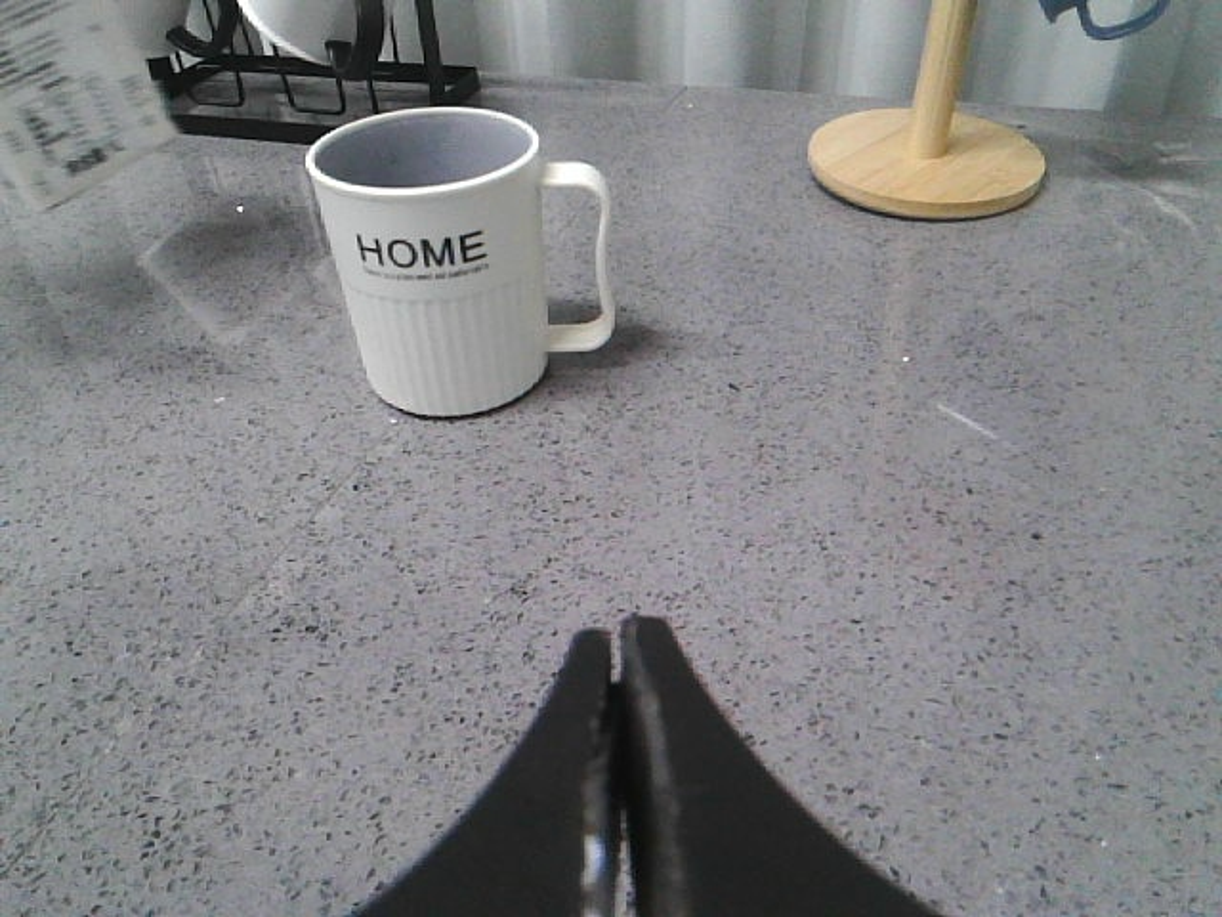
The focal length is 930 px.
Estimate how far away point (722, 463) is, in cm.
33.3
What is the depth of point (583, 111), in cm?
62.4
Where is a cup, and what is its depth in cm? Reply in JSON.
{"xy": [430, 191], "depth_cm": 28.8}
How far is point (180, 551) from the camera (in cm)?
30.8
